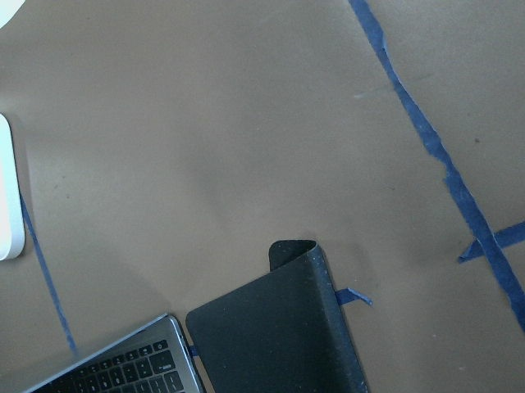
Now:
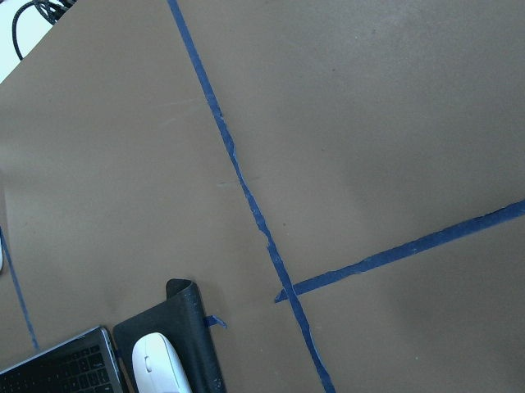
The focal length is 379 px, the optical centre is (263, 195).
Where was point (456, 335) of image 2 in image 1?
out of view
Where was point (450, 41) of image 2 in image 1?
out of view
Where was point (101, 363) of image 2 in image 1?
[170, 364]
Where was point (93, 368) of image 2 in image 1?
[157, 371]
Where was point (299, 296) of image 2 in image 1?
[504, 250]
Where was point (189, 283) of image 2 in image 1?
[308, 245]
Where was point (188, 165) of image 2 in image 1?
[303, 74]
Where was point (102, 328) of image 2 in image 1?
[170, 317]
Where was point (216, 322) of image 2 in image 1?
[353, 297]
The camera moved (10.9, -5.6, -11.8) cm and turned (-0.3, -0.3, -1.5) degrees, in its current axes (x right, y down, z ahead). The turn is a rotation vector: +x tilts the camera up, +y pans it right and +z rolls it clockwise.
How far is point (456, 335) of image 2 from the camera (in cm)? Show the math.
In image 1: out of view, so can't triangulate
Estimated depth ≈ 28.1 cm
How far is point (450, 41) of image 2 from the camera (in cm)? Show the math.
In image 1: out of view, so can't triangulate
Estimated depth ≈ 27.4 cm
